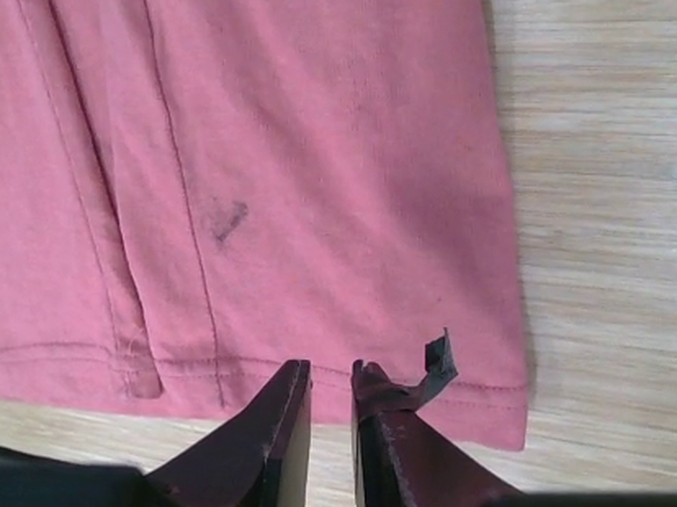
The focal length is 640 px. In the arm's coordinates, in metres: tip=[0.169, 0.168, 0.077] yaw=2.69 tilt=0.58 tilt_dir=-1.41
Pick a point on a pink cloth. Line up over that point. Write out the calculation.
Pink cloth: at (172, 152)
Spot straight below the gripper: (405, 280)
Offset right in the image ≈ -0.081 m
Offset up in the image ≈ 0.035 m
Image right, in the arm's axes = (cos(yaw), sin(yaw)) = (cos(2.69), sin(2.69)) = (-0.900, 0.436)
Image up, in the arm's axes = (-sin(yaw), cos(yaw)) = (-0.436, -0.900)
Move = offset right × image right + offset up × image up = -0.081 × (-0.900, 0.436) + 0.035 × (-0.436, -0.900) = (0.058, -0.067) m
New position = tip + move = (0.169, 0.168) + (0.058, -0.067) = (0.227, 0.101) m
Distance to move = √(0.058² + (-0.067)²) = 0.089 m
Lined up to begin with (within 0.02 m)? 0.089 ≥ 0.02, so no
